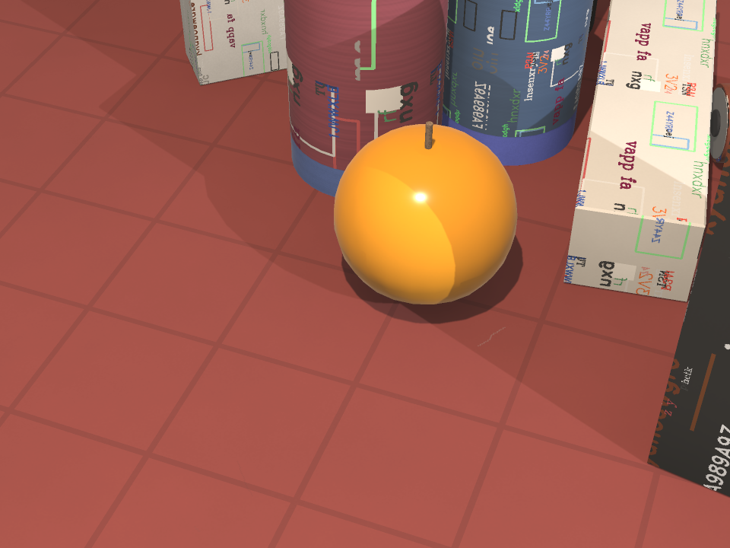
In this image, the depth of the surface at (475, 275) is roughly 43 centimetres.
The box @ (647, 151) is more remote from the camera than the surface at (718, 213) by 14 centimetres.
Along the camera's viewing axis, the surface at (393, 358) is 44 centimetres out.
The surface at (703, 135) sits 47 centimetres from the camera.
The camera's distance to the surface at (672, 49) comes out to 51 centimetres.
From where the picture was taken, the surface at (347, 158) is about 49 centimetres away.
